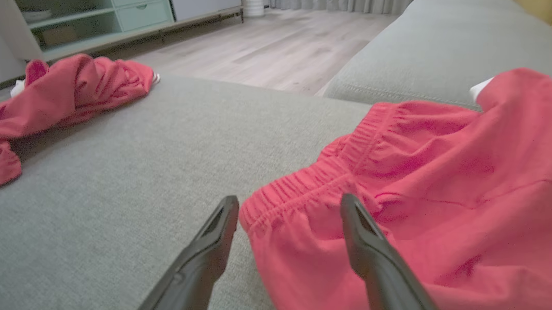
Q: Tell me the distance from the viewpoint to the waistband at column 311, row 174. [m] Roughly is fine.
A: ~0.15 meters
Q: How far back from the lens is the surface at column 162, row 217 in m? Roughly is fine.
A: ~0.17 meters
Q: what's the real distance the surface at column 323, row 83 to the waistband at column 311, row 174
[m] Roughly is fine.
A: ~1.32 meters
Q: Which object has the greater depth, the surface at column 374, row 255 or the surface at column 373, row 80?
A: the surface at column 373, row 80
Q: Camera-to-surface at column 323, row 83 range in m? Roughly is fine.
A: ~1.39 meters
